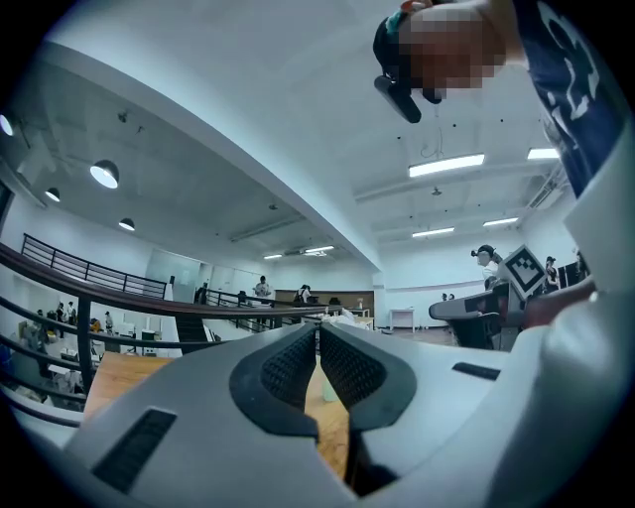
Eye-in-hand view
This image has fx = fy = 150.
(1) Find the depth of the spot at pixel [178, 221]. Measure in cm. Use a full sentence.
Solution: The camera is separated from the spot at pixel [178, 221] by 390.1 centimeters.
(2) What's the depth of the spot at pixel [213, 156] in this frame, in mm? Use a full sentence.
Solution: In camera coordinates, the spot at pixel [213, 156] has a depth of 2172 millimeters.
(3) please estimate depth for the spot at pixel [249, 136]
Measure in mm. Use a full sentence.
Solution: From the lens, the spot at pixel [249, 136] is about 1077 millimeters away.
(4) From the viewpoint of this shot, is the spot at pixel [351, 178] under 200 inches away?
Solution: Yep
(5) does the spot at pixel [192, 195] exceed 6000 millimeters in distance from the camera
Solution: Nope
